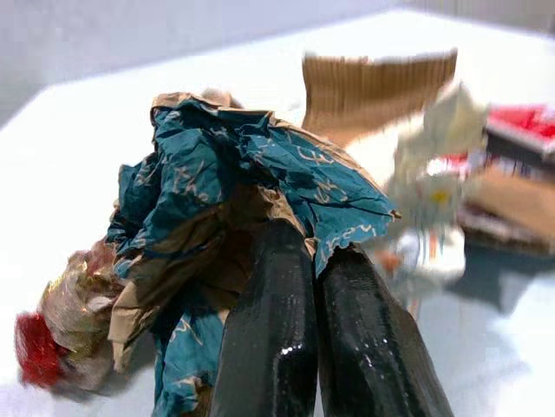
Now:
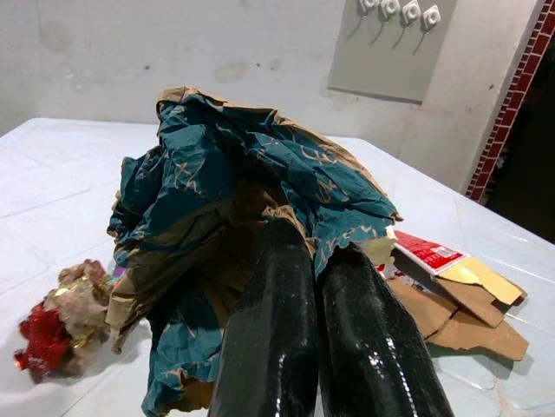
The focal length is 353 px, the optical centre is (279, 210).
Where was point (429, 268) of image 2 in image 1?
[539, 145]
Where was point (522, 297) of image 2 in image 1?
out of view
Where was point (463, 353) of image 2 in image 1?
out of view
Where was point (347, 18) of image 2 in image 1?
out of view
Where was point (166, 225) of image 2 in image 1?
on the gripper
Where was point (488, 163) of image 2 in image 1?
out of view
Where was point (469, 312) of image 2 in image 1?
out of view
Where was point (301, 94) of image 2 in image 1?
out of view
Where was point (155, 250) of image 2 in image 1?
on the gripper
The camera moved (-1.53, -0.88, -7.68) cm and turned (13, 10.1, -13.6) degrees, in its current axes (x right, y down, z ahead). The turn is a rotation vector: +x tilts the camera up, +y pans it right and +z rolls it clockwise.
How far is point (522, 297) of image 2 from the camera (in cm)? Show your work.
Match in image 1: out of view, so can't triangulate
Depth by eye ≈ 33.6 cm
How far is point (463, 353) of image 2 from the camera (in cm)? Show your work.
Match in image 1: out of view, so can't triangulate
Depth by eye ≈ 26.3 cm
